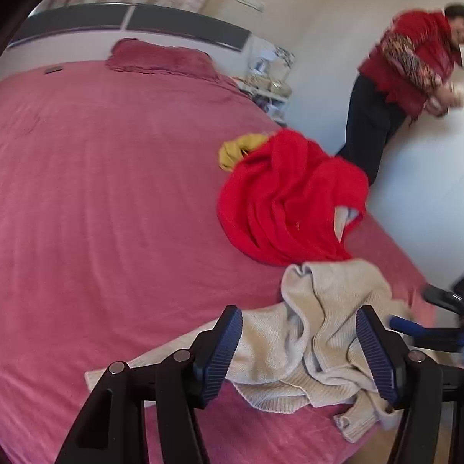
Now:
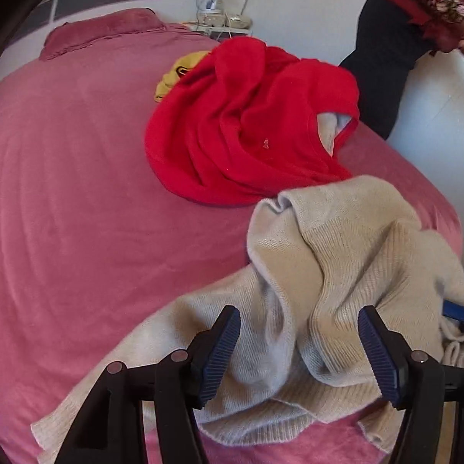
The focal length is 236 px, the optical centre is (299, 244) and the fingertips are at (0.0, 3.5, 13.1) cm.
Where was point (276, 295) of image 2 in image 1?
[300, 318]
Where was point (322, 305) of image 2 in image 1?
[322, 332]
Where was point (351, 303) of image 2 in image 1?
[339, 335]
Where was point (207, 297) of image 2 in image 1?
[257, 315]
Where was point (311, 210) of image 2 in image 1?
[322, 277]
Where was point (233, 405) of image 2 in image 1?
[263, 378]
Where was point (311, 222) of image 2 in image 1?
[321, 284]
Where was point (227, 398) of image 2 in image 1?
[260, 372]
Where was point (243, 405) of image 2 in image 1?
[268, 379]
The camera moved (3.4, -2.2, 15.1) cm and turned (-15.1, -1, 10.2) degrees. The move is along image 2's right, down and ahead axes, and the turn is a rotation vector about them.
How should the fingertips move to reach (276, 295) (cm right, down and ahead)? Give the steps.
Match in image 1: (300, 318)
Lens distortion: too large to triangulate
Estimated depth ≈ 18.4 cm
Right of the camera = (x − centre x) × depth ÷ focal length = (276 − 299) × 18.4 ÷ 236 = -1.8 cm
Down from the camera = (y − centre y) × depth ÷ focal length = (295 − 244) × 18.4 ÷ 236 = 4.0 cm
From the fingertips = (right, down, depth) − fingertips = (-1.8, 4.0, 18.4) − (0.0, 3.5, 13.1) = (-1.8, 0.5, 5.3) cm
Would the fingertips close on that exact spot? no
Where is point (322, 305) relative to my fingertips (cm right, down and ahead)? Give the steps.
Match in image 1: (322, 332)
Lens distortion: too large to triangulate
Estimated depth ≈ 19.5 cm
Right of the camera ≈ 2.0 cm
Down from the camera ≈ 5.3 cm
From the fingertips = (right, down, depth) − fingertips = (2.0, 5.3, 19.5) − (0.0, 3.5, 13.1) = (2.0, 1.8, 6.4) cm
Would the fingertips close on that exact spot? no
